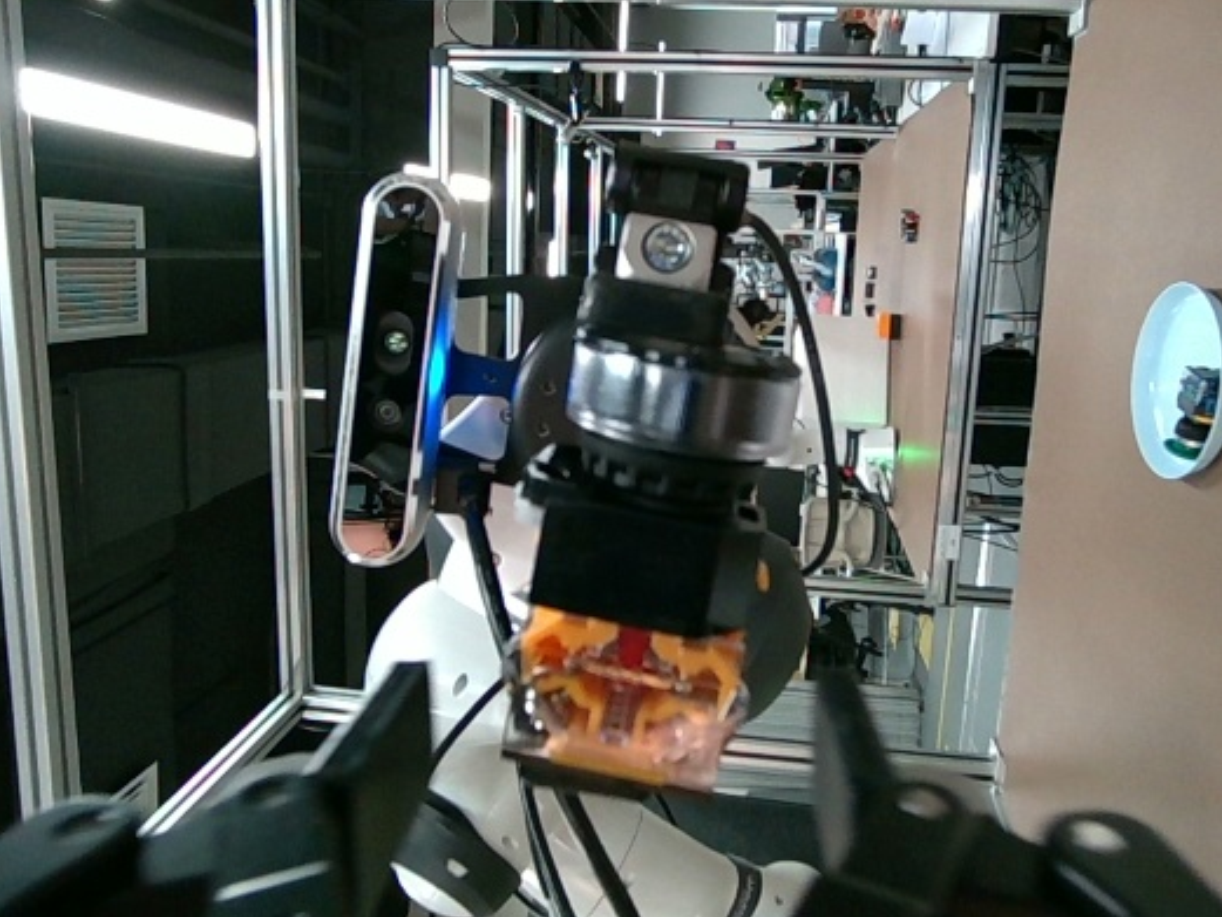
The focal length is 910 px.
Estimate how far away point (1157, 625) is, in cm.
88.9
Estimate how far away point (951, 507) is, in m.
2.071
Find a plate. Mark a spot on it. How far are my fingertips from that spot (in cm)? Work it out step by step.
Where the fingertips would meet: at (626, 707), depth ≈ 16.4 cm
Plate: at (1187, 350), depth ≈ 83.3 cm
Ahead = object depth - fingertip depth = 83.3 - 16.4 = 66.9 cm
Right of the fingertips ≈ 47.4 cm
Down from the fingertips ≈ -8.4 cm
Total distance = sqrt(ahead^2 + right^2 + down^2) = sqrt(66.9^2 + 47.4^2 + (-8.4)^2) = 82.4 cm
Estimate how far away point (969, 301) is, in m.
1.996
